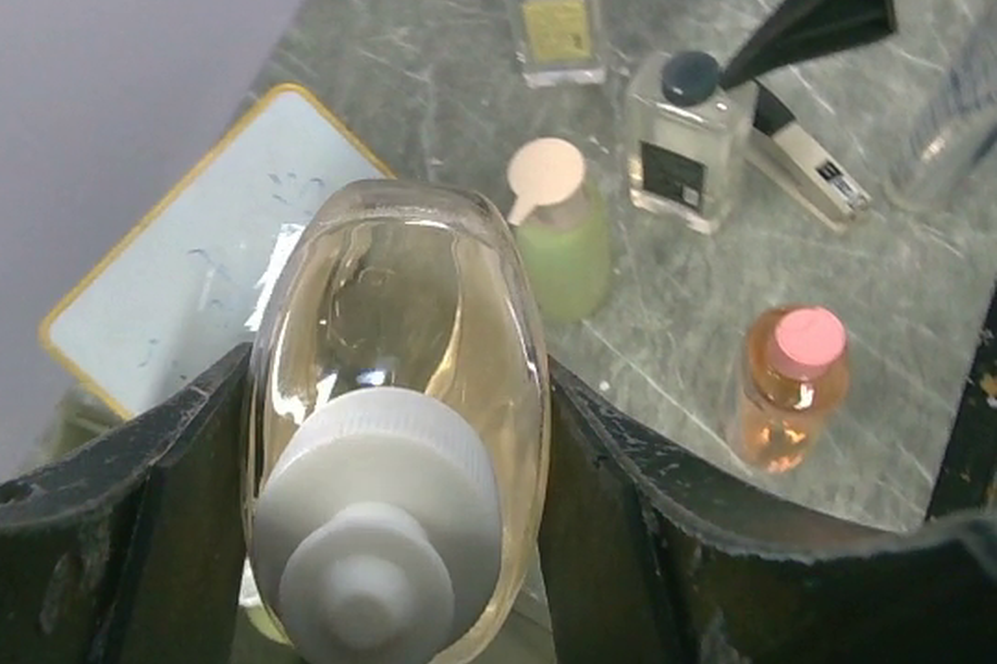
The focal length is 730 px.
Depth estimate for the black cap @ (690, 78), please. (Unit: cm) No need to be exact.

45 cm.

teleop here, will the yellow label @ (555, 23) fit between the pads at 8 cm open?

Yes.

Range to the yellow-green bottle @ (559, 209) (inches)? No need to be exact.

18 in.

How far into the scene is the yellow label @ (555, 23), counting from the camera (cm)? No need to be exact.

61 cm.

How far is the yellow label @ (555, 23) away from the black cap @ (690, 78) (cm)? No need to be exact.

18 cm.

